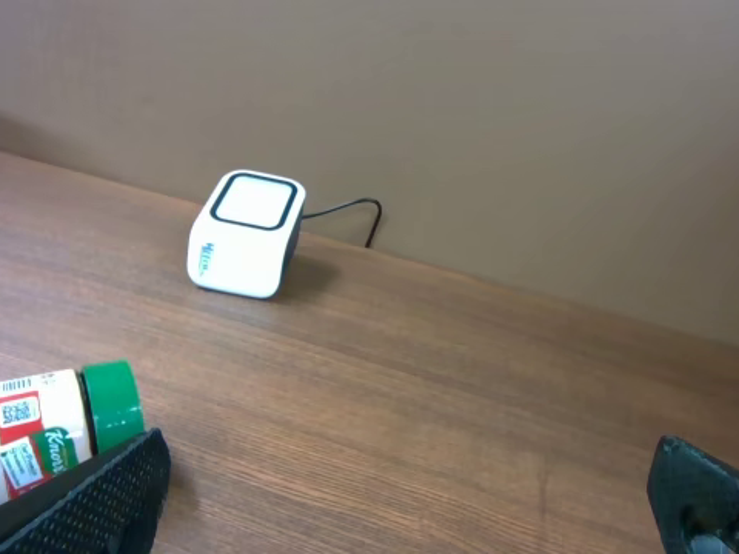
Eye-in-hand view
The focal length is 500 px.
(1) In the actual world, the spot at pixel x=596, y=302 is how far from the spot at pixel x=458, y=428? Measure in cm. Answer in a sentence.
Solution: As the crow flies, the spot at pixel x=596, y=302 to the spot at pixel x=458, y=428 is 31.6 cm.
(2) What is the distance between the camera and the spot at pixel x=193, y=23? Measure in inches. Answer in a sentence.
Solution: Seen from the camera, the spot at pixel x=193, y=23 lies at a depth of 22.8 in.
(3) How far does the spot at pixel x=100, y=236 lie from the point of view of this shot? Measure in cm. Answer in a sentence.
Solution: Relative to the camera, the spot at pixel x=100, y=236 sits at a depth of 54.8 cm.
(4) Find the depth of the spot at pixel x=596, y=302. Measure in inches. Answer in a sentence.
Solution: The spot at pixel x=596, y=302 is at a depth of 23.3 in.
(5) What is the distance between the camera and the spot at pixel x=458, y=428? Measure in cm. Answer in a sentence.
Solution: Relative to the camera, the spot at pixel x=458, y=428 sits at a depth of 37.1 cm.
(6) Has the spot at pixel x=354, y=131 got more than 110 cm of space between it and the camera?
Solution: No.
